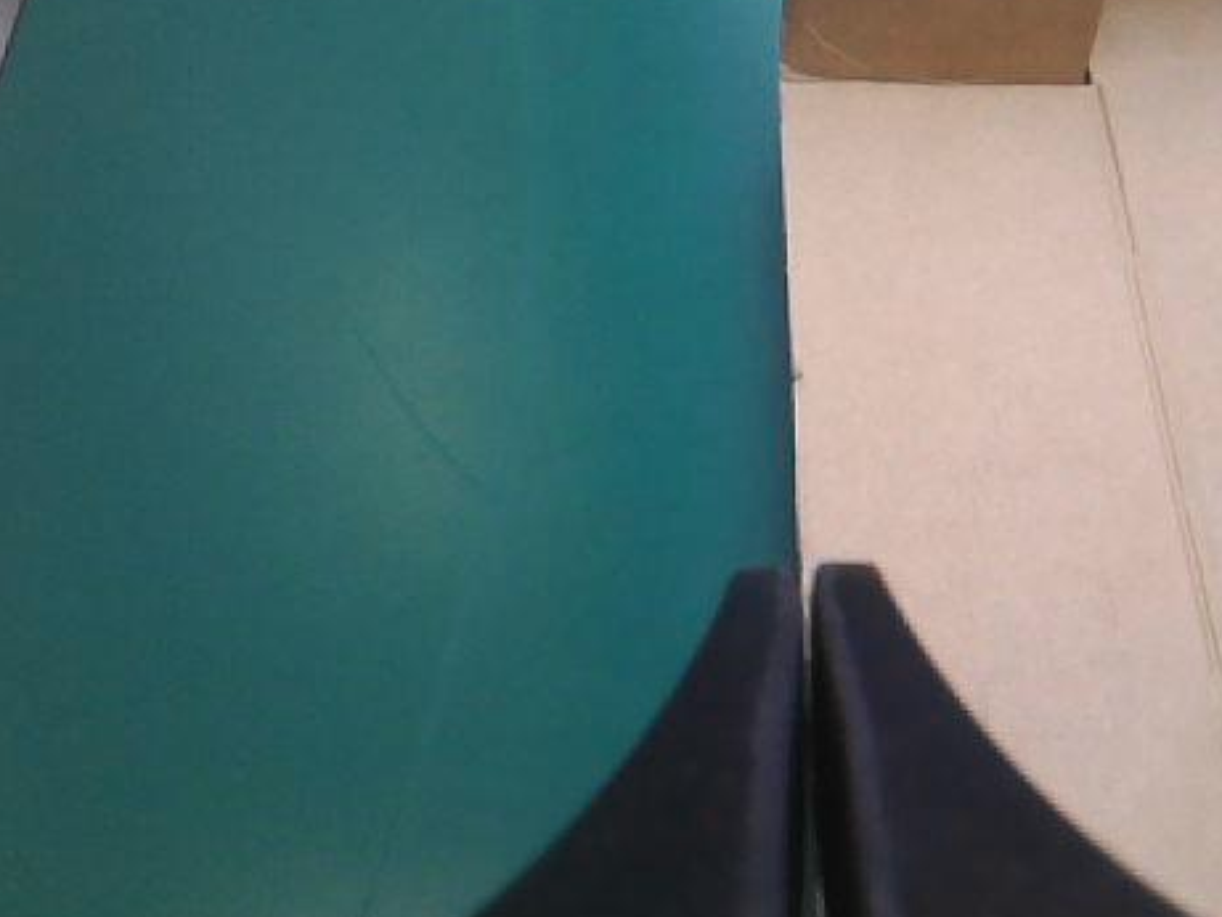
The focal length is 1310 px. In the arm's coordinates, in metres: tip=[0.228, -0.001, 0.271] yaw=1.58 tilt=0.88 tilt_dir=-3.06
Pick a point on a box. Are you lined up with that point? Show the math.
Box: pixel (1218, 192)
Spot straight below the gripper: (888, 905)
Error right in the picture: about 0.107 m
Error up in the picture: about 0.188 m
Picture right, in the arm's axes = (cos(yaw), sin(yaw)) = (cos(1.58), sin(1.58)) = (-0.009, 1.000)
Picture up, in the arm's axes = (-sin(yaw), cos(yaw)) = (-1.000, -0.009)
Move = error right * picture right + error up * picture up = 0.107 * (-0.009, 1.000) + 0.188 * (-1.000, -0.009) = (-0.189, 0.105) m
Goal = tip + move = (0.228, -0.001) + (-0.189, 0.105) = (0.039, 0.104) m
Length of the move = sqrt((-0.189)^2 + 0.105^2) = 0.216 m
Lined up (within 0.02 m)? 0.216 >= 0.02, so no
